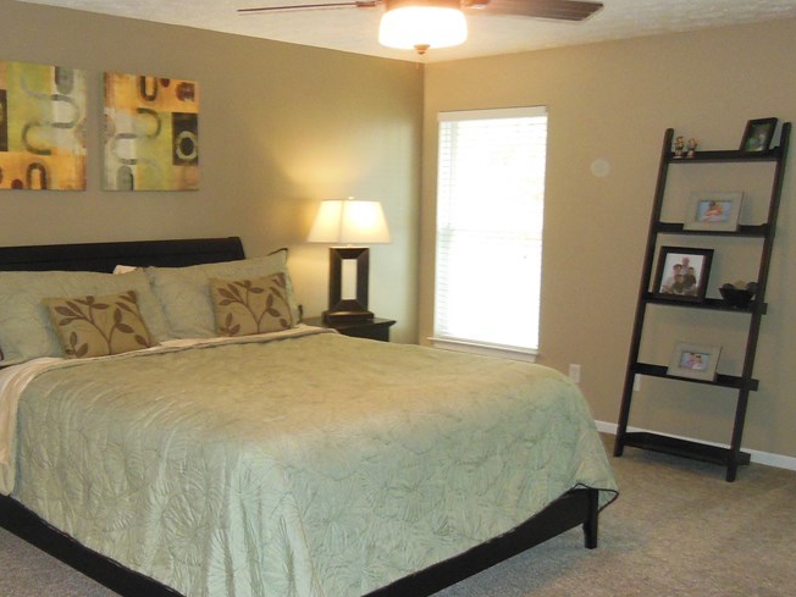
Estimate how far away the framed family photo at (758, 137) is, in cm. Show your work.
Edge pixels: (739, 149), (777, 118)
True size ≈ 27.0 cm
Size in the image = √((777 - 739)² + (149 - 118)²) = 49 px
Focal length ≈ 900 px
Distance from the camera = focal length · true size / size in the image = 900 · 27.0 / 49 = 495.9 cm
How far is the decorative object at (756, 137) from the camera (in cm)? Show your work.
Edge pixels: (739, 149), (777, 118)
True size ≈ 27.0 cm
Size in the image = √((777 - 739)² + (149 - 118)²) = 49 px
Distance from the camera = focal length · true size / size in the image = 900 · 27.0 / 49 = 495.9 cm
